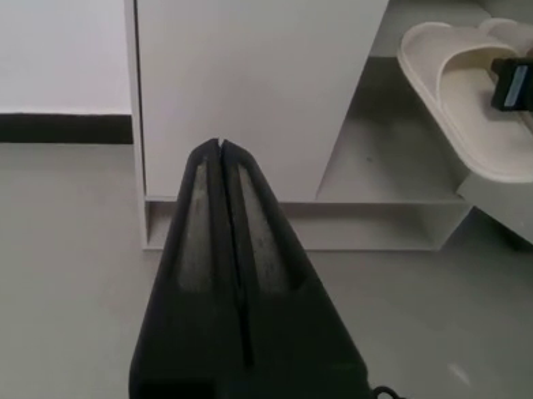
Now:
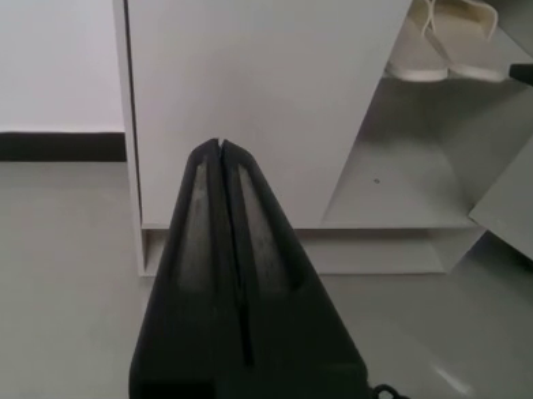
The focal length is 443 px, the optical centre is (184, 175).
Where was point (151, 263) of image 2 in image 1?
[154, 237]
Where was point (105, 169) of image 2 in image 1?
[112, 152]
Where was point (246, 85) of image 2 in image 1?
[245, 58]
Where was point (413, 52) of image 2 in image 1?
[402, 33]
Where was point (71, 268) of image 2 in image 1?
[77, 242]
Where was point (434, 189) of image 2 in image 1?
[423, 168]
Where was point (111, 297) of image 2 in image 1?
[115, 269]
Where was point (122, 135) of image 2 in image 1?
[128, 118]
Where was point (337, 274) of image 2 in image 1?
[329, 250]
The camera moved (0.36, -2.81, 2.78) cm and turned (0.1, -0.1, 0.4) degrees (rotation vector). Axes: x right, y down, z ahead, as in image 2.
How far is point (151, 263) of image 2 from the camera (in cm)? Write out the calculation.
Match in image 1: (154, 237)
Lens distortion: small
With the camera's turn undone = (154, 237) rotated by (-0.1, 0.1, -0.4) degrees = (155, 238)
Parallax in y = 238 - 263 = -25 px
Pixels from centre = 238 - 175 = 63 px
Depth = (focal length · move down - pixels from centre · move ahead) / parallax = (443 · (-2.81) - 63 · 2.78) / (-25) = (-1244.83 - 175.14) / (-25) = -1419.97 / (-25) = 56.8 cm
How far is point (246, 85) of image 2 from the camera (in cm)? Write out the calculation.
Match in image 1: (245, 58)
Lens distortion: small
With the camera's turn undone = (245, 58) rotated by (-0.1, 0.1, -0.4) degrees = (245, 58)
Parallax in y = 58 - 85 = -27 px
Pixels from centre = 58 - 175 = -117 px
Depth = (focal length · move down - pixels from centre · move ahead) / parallax = (443 · (-2.81) - (-117) · 2.78) / (-27) = (-1244.83 - (-325.26)) / (-27) = -919.57 / (-27) = 34.1 cm
